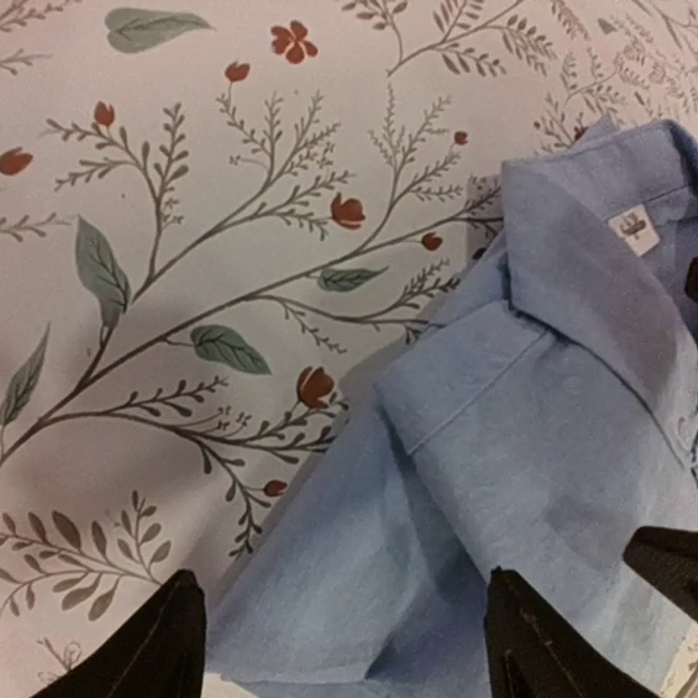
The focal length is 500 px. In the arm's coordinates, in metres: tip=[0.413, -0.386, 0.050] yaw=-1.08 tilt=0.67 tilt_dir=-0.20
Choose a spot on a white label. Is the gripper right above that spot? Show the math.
White label: at (633, 227)
Where the gripper would land: (301, 557)
Gap right in the picture ≈ 0.141 m
Gap up in the picture ≈ 0.104 m
Picture right, in the arm's axes = (cos(yaw), sin(yaw)) = (cos(-1.08), sin(-1.08)) = (0.471, -0.882)
Picture up, in the arm's axes = (-sin(yaw), cos(yaw)) = (0.882, 0.471)
Move = gap right * picture right + gap up * picture up = 0.141 * (0.471, -0.882) + 0.104 * (0.882, 0.471) = (0.158, -0.075) m
Goal = tip + move = (0.413, -0.386) + (0.158, -0.075) = (0.571, -0.461) m
Distance to move = sqrt(0.158^2 + (-0.075)^2) = 0.175 m
Lined up (within 0.02 m)? 0.175 >= 0.02, so no
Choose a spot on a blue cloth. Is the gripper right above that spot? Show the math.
Blue cloth: at (571, 400)
Where the gripper would land: (301, 557)
Gap right in the picture ≈ 0.067 m
Gap up in the picture ≈ 0.038 m
Picture right, in the arm's axes = (cos(yaw), sin(yaw)) = (cos(-1.08), sin(-1.08)) = (0.471, -0.882)
Picture up, in the arm's axes = (-sin(yaw), cos(yaw)) = (0.882, 0.471)
Move = gap right * picture right + gap up * picture up = 0.067 * (0.471, -0.882) + 0.038 * (0.882, 0.471) = (0.065, -0.041) m
Goal = tip + move = (0.413, -0.386) + (0.065, -0.041) = (0.478, -0.427) m
Distance to move = sqrt(0.065^2 + (-0.041)^2) = 0.077 m
Lined up (within 0.02 m)? 0.077 >= 0.02, so no
